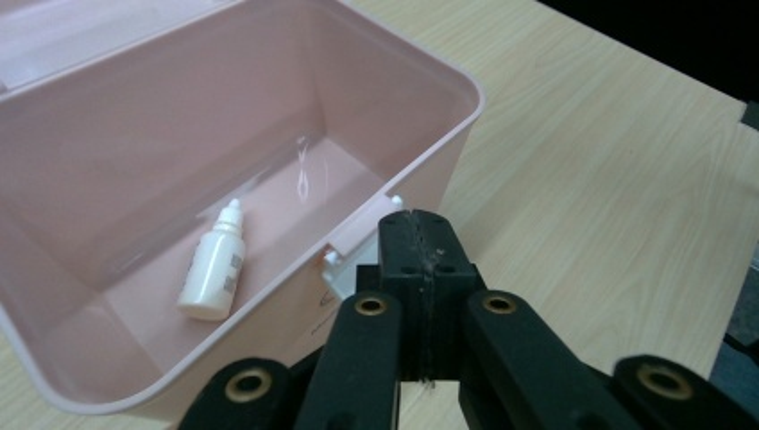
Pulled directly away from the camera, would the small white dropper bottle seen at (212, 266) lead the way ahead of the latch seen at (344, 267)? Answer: yes
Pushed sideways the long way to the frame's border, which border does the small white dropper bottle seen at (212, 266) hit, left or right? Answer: right
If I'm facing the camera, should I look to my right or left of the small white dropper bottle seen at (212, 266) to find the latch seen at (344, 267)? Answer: left
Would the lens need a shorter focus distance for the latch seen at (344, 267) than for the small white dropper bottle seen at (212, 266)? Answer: yes
